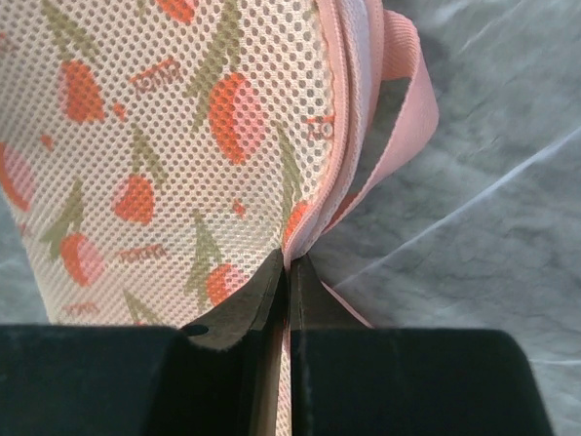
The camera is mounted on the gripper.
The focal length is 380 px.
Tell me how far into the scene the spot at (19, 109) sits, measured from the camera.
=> 0.147 m.
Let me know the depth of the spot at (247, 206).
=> 0.139 m.
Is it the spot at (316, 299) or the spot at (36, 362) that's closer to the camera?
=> The spot at (36, 362).
